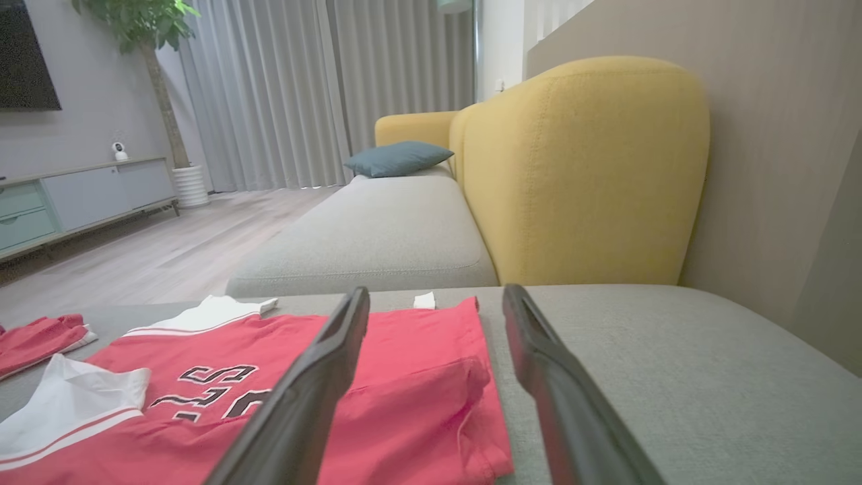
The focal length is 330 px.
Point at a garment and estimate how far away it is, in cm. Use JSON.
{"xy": [417, 433], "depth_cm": 22.0}
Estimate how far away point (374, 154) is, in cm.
181.0
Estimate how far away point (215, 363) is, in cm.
32.2
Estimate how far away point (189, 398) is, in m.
0.28
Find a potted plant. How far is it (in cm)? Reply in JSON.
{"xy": [148, 25], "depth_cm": 251.2}
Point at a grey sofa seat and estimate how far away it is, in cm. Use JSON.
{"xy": [387, 238], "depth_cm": 73.1}
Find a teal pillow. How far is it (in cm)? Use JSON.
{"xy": [393, 160], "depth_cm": 167.7}
